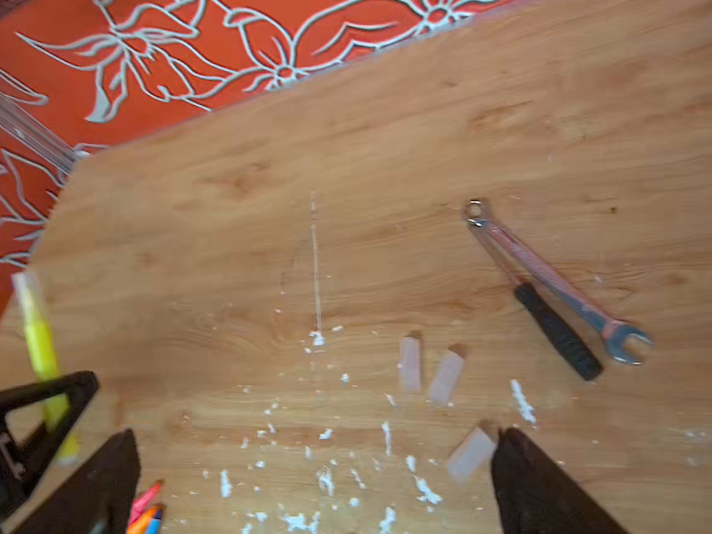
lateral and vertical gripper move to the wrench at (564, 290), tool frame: 19.3 centimetres to the right and 10.2 centimetres down
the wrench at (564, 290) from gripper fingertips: 29.2 centimetres
